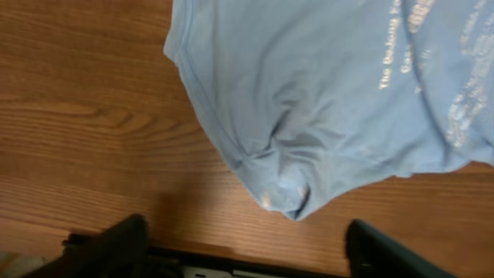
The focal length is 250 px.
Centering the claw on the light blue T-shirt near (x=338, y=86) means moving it 10.1 centimeters to the right and 0.4 centimeters up.
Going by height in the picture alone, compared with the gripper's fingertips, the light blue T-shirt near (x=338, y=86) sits higher.
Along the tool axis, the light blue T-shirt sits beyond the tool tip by 20.4 centimeters.
